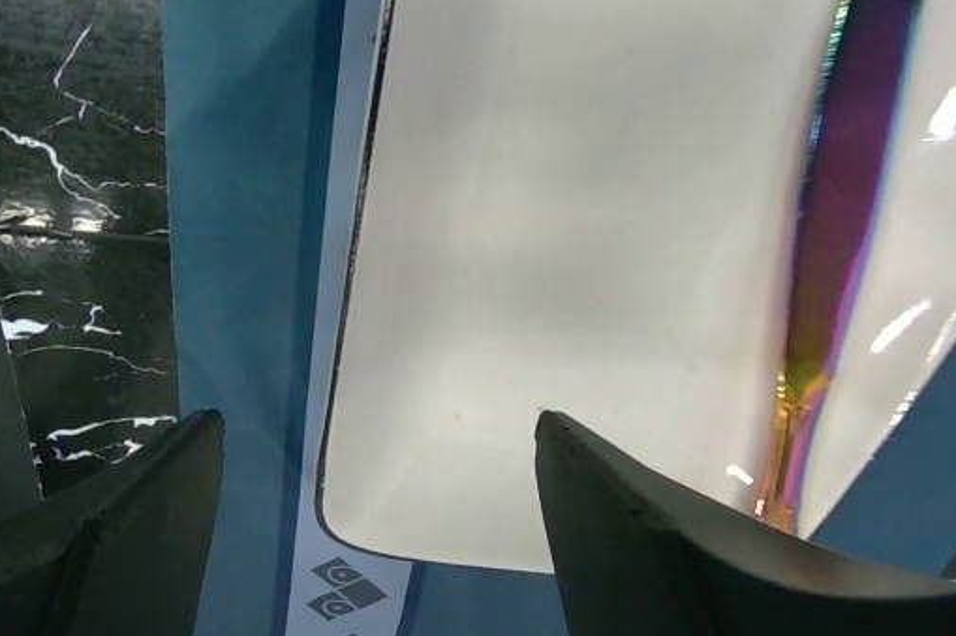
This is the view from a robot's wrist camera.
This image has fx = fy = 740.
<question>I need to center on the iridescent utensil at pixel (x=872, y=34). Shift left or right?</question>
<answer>Right.</answer>
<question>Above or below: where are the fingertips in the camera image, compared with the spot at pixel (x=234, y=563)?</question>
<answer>Above.</answer>
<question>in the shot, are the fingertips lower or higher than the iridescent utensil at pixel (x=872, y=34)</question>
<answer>Lower.</answer>
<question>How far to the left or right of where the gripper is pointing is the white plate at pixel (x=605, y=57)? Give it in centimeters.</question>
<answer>5.1 cm right.</answer>
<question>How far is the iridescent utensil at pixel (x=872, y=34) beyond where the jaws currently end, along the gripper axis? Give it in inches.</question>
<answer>2.8 in.</answer>
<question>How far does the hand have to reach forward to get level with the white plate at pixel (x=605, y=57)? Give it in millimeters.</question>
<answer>69 mm.</answer>
